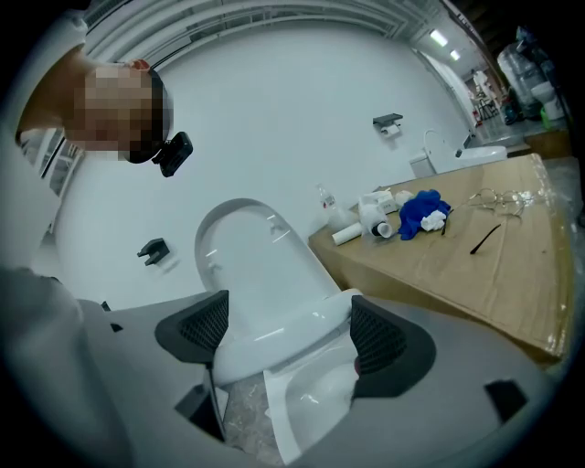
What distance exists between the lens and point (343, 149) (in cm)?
72.1

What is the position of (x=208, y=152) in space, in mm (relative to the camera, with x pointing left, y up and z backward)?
(444, 428, -635)

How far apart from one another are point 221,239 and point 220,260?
7.7 centimetres

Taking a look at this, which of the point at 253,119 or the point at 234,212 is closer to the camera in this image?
the point at 234,212

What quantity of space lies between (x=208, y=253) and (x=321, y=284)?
0.412 meters

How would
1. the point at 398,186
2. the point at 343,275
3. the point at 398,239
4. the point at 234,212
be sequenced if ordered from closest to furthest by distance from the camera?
the point at 398,239 → the point at 343,275 → the point at 234,212 → the point at 398,186

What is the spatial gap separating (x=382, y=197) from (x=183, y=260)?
101.7cm

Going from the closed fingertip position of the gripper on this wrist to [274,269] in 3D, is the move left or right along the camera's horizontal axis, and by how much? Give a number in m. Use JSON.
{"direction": "left", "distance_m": 0.046}

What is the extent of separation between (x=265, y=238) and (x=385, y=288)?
1.229ft

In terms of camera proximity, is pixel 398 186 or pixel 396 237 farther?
pixel 398 186

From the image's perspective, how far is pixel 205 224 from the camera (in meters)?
0.440

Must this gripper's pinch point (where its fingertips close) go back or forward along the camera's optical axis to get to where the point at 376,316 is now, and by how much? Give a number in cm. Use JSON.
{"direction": "back", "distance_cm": 5.1}

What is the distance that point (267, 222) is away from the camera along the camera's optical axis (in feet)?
1.564

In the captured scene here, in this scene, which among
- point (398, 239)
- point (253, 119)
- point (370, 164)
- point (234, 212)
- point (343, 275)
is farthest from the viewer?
point (370, 164)

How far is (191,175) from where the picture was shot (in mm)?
633

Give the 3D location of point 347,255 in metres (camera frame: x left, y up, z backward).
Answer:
(-0.154, -0.067, -0.347)

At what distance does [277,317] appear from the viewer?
44.0 cm

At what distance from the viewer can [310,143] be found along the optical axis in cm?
69.7

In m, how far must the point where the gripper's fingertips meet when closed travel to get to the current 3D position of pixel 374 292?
0.275

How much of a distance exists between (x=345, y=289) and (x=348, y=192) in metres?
0.536

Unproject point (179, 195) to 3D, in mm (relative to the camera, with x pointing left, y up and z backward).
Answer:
(610, 194, -633)

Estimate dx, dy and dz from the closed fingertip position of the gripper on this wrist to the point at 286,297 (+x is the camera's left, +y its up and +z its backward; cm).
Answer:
(0.5, -18.2, -34.7)

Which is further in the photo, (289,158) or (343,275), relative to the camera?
(289,158)

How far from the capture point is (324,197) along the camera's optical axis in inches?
23.69

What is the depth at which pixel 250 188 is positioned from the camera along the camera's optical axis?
679 mm

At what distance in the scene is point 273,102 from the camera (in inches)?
25.63

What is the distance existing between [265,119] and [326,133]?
0.364 meters
